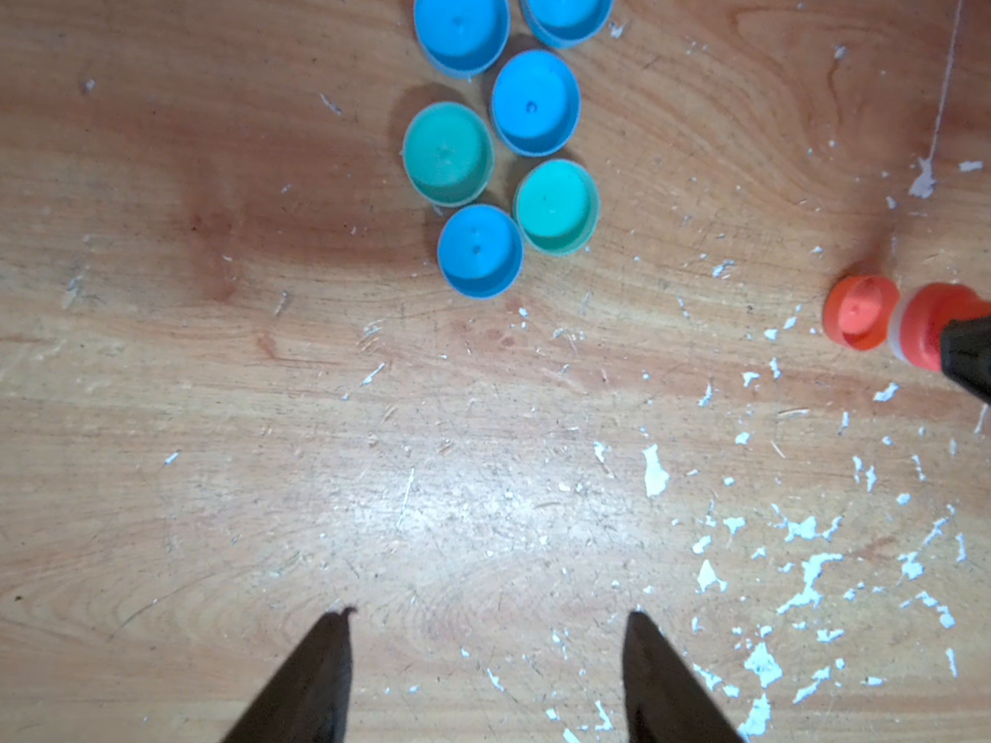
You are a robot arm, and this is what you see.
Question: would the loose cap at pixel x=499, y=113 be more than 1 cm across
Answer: Yep.

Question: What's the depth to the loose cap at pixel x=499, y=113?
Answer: 0.150 m.

